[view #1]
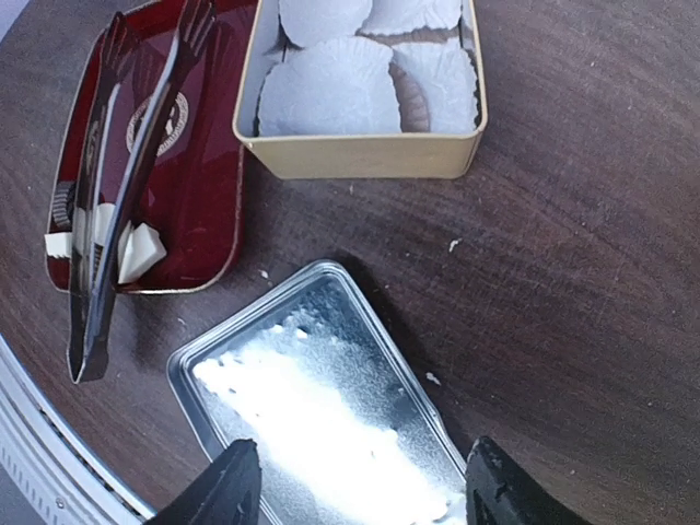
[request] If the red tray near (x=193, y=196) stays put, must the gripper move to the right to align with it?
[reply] no
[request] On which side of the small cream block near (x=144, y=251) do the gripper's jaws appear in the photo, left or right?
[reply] right
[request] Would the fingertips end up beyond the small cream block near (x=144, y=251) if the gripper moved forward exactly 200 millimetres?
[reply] yes
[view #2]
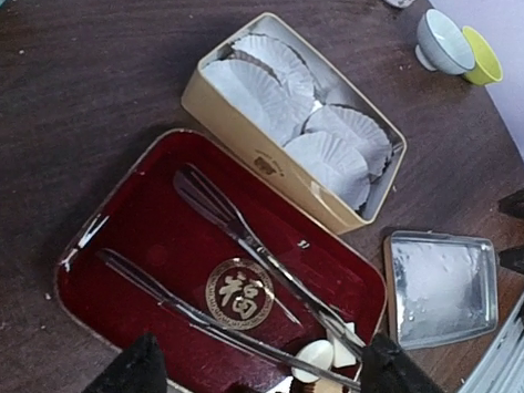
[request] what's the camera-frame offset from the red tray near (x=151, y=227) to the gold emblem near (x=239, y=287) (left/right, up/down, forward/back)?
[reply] right: 64 millimetres, down: 47 millimetres and forward: 10 millimetres
